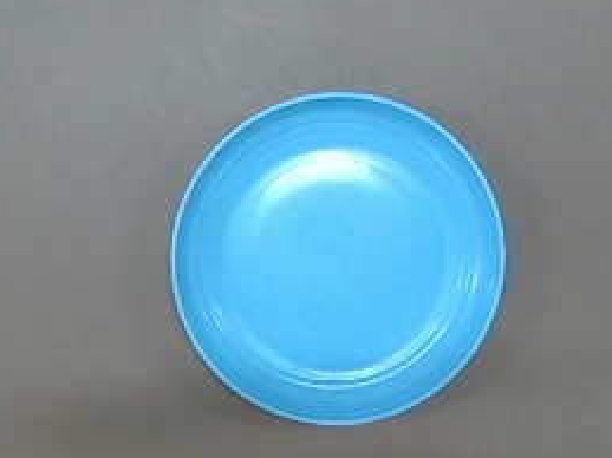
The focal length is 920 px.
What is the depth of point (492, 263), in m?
0.54
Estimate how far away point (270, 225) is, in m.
0.55
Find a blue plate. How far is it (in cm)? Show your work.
Location: (339, 232)
Endpoints: (173, 259), (504, 259)
Apparent span = 504 − 173 = 331 px
Actual span ≈ 19.6 cm
Distance from the camera = focal length × actual span / apparent span = 920 × 19.6 / 331 = 54.5 cm
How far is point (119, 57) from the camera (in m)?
0.55
